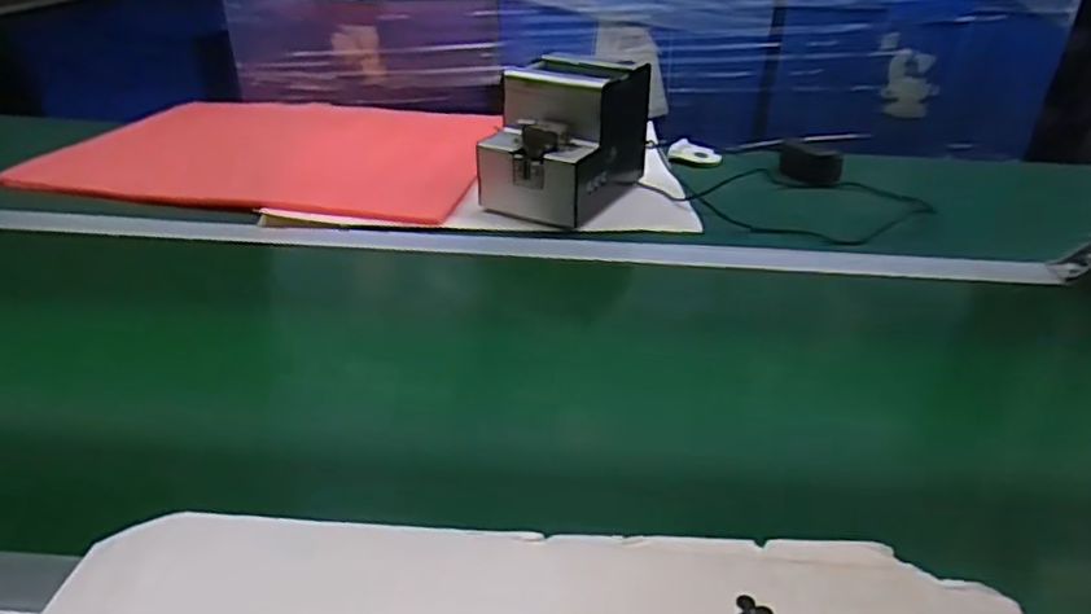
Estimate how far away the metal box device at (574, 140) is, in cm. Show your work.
Edges: (562, 53), (562, 228)
Real span ≈ 20.1 cm
Span in the image = 228 − 53 = 175 px
Focal length ≈ 750 px
Distance from the camera = focal length × real span ÷ span in the image = 750 × 20.1 ÷ 175 = 86.1 cm
